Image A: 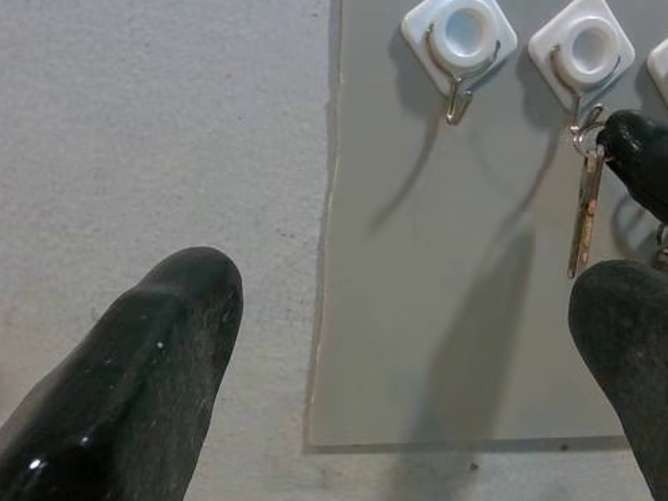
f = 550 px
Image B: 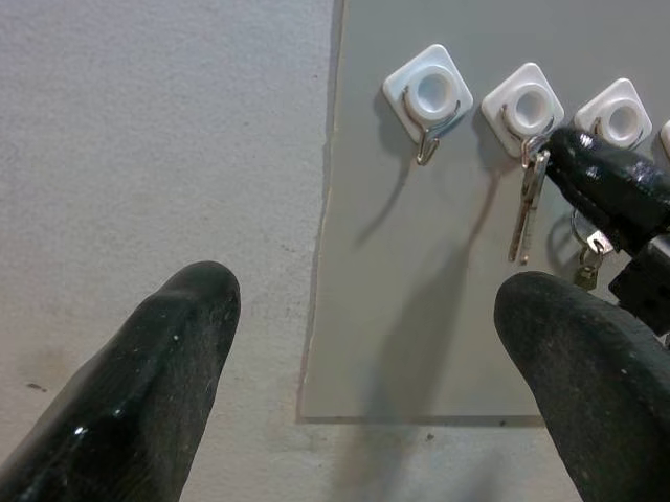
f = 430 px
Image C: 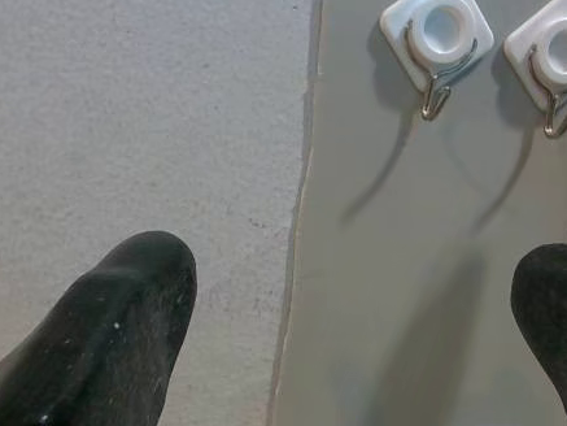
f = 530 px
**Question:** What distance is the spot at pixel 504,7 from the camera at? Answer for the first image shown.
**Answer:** Around 23.9 centimeters

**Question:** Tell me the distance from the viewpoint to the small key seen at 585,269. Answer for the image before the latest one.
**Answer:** Around 28.3 centimeters

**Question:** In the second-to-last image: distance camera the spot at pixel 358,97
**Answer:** Around 24.1 centimeters

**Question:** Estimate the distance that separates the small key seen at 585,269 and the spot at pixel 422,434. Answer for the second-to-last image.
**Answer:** Around 15.7 centimeters

